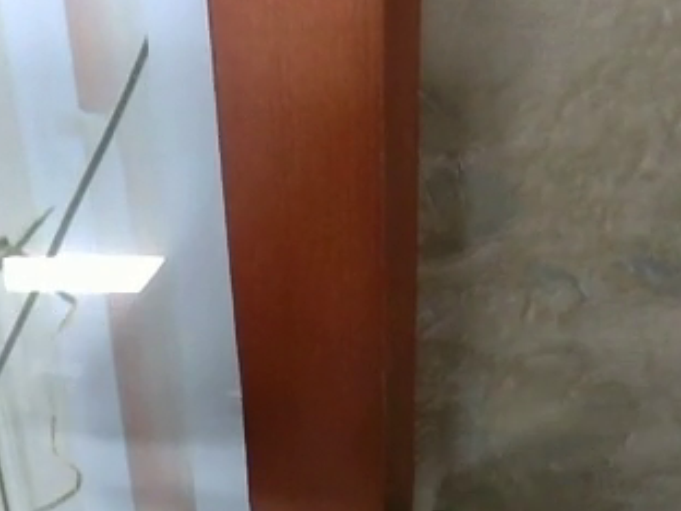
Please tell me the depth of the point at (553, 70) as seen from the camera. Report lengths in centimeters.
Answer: Approximately 12.4 cm.
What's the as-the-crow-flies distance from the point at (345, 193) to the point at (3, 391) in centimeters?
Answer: Approximately 7.5 cm.
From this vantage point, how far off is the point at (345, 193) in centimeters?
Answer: Approximately 12.5 cm.
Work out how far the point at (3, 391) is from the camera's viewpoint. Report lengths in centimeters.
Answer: Approximately 15.9 cm.
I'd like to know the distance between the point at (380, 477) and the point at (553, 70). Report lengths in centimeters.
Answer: Approximately 6.0 cm.
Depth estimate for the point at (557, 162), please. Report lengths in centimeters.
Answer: Approximately 12.7 cm.
